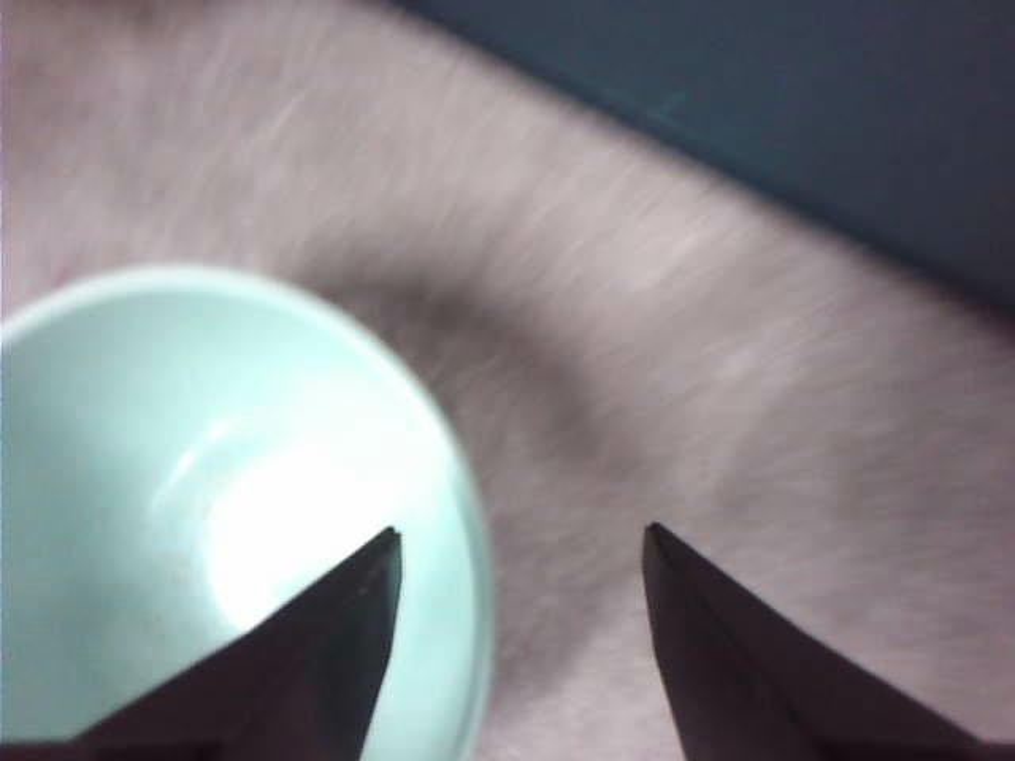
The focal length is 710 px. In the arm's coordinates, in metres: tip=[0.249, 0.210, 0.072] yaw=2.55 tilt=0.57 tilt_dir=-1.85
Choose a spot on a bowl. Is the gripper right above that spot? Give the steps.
Bowl: pixel (213, 435)
Where the gripper would land: (562, 535)
Offset right in the image ≈ -0.085 m
Offset up in the image ≈ 0.022 m
Image right, in the arm's axes = (cos(yaw), sin(yaw)) = (cos(2.55), sin(2.55)) = (-0.830, 0.558)
Image up, in the arm's axes = (-sin(yaw), cos(yaw)) = (-0.558, -0.830)
Move = offset right * image right + offset up * image up = -0.085 * (-0.830, 0.558) + 0.022 * (-0.558, -0.830) = (0.058, -0.066) m
New position = tip + move = (0.249, 0.210) + (0.058, -0.066) = (0.307, 0.144) m
Distance to move = sqrt(0.058^2 + (-0.066)^2) = 0.088 m
Lined up (within 0.02 m)? 0.088 >= 0.02, so no
